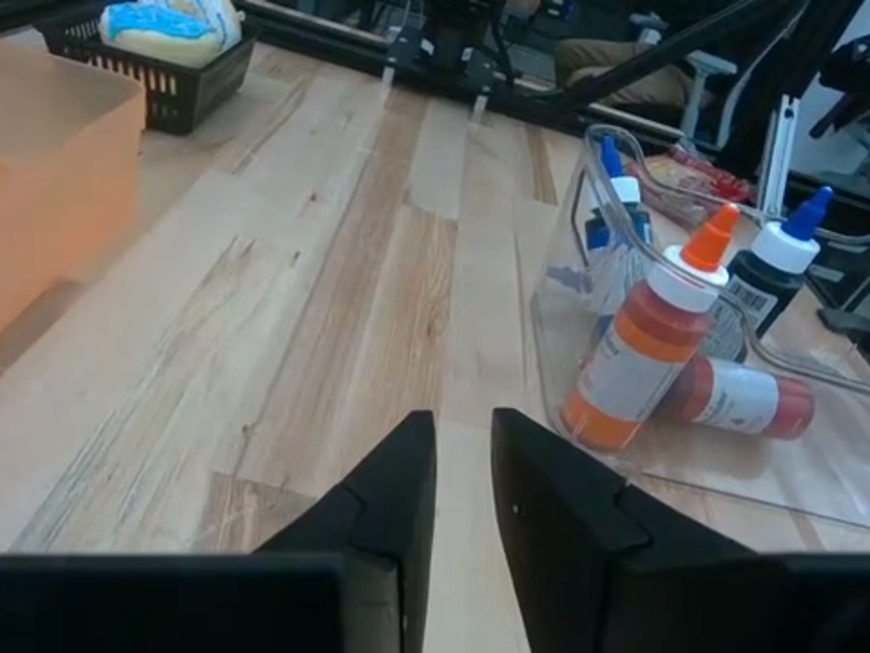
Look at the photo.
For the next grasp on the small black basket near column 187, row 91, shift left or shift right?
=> Left.
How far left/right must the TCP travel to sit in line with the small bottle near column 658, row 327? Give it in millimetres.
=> 90 mm right.
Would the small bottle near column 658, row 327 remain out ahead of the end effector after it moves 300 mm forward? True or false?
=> False.
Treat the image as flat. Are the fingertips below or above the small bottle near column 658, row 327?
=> Below.
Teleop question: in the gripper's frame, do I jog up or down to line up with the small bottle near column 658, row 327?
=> Down.
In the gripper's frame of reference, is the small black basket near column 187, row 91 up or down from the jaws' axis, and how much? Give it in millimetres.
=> 74 mm up.
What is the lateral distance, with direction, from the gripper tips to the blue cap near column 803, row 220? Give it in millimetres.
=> 180 mm right.
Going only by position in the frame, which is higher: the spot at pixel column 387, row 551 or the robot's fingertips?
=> The robot's fingertips.
